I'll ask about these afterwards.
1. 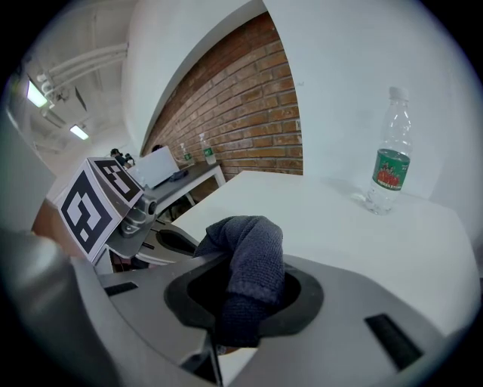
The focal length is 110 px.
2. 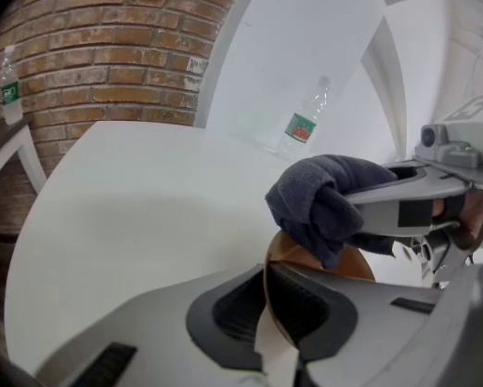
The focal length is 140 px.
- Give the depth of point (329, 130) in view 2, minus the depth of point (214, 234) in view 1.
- 0.644 m
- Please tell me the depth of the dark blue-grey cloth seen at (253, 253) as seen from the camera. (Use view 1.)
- 0.072 m
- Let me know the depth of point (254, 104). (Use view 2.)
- 0.319 m
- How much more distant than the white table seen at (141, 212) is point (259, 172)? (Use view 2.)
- 0.133 m
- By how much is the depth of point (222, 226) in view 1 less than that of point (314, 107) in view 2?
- 0.160 m
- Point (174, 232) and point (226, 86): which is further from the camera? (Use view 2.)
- point (226, 86)
